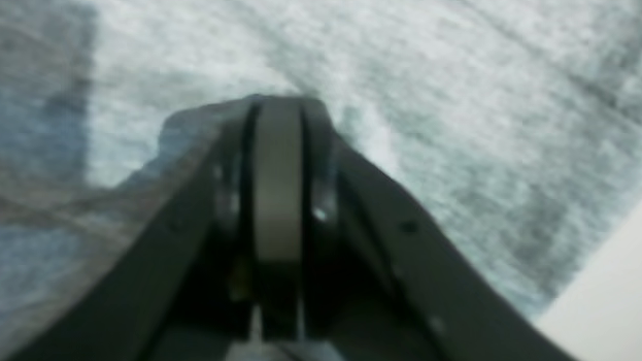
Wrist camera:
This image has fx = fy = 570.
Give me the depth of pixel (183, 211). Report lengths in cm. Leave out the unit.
8.5

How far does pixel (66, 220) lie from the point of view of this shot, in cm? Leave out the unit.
10.7

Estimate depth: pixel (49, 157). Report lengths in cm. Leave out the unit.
10.2

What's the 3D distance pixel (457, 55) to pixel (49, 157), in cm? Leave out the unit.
8.6

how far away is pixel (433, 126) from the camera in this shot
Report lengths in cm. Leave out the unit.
13.0

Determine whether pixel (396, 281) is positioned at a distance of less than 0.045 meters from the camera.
no

